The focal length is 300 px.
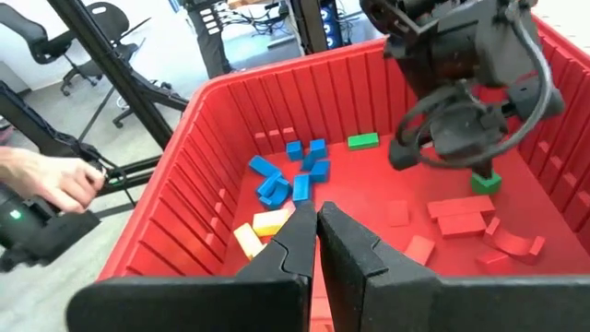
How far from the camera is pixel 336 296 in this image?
0.256ft

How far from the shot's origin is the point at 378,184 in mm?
482

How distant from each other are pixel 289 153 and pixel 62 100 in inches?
171.82

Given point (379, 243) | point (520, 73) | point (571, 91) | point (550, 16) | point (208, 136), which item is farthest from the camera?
point (550, 16)

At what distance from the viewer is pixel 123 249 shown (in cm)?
29.4

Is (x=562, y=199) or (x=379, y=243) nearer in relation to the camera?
(x=379, y=243)

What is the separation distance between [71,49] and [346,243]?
178.92 inches

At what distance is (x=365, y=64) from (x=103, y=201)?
2237 millimetres

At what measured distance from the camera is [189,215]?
0.379m

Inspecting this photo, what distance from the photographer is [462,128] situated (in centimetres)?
30.9

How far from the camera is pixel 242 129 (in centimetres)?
51.7

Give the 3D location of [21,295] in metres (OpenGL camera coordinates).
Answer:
(-1.547, -0.753, -1.687)

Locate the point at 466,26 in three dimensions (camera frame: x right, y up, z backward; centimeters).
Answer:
(15.2, 12.1, -26.1)

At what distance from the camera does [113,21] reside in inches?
107.48

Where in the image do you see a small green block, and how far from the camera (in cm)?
(485, 181), 42.4 cm

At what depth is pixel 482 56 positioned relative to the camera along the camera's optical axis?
249 mm

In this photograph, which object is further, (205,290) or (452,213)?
(452,213)

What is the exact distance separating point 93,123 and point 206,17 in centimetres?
180.1
